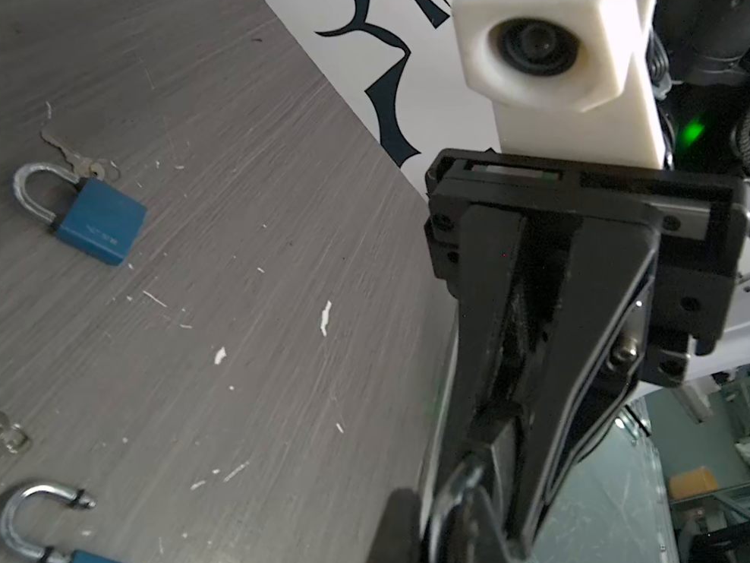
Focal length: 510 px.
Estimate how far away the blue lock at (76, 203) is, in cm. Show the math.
True span ≈ 4.2 cm
Opposite edges: (58, 237), (91, 177)
Span in the image = √((91 - 58)² + (237 - 177)²) = 68 px
Distance from the camera = focal length · true span / span in the image = 510 · 4.2 / 68 = 31.5 cm
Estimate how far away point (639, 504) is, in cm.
82.6
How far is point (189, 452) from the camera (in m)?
0.314
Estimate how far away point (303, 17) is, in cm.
67.6
